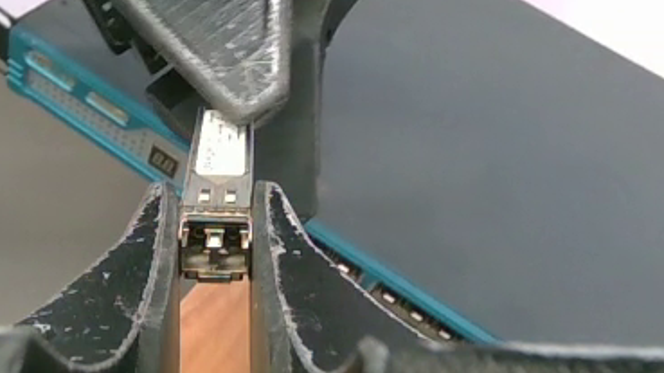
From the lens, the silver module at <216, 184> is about 14 cm away.
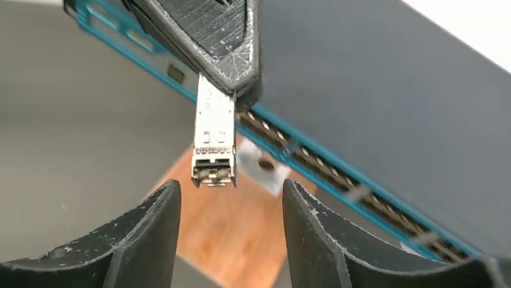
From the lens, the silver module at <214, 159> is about 11 cm away.
